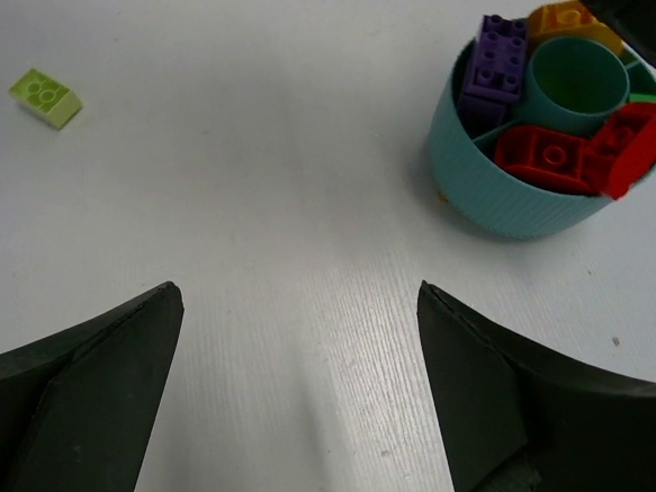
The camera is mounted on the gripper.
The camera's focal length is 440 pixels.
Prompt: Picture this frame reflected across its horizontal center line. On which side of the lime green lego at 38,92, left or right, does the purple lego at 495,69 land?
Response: Right

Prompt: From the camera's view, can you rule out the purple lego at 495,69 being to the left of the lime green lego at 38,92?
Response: Yes

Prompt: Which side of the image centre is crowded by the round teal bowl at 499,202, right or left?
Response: Right

